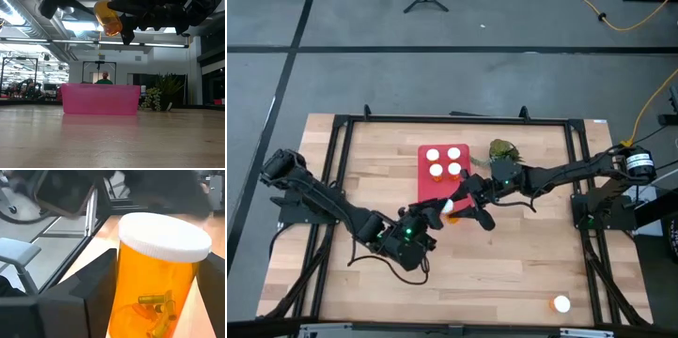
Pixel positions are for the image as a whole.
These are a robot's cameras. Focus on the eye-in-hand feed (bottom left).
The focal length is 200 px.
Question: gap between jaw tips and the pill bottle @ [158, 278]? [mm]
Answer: 23

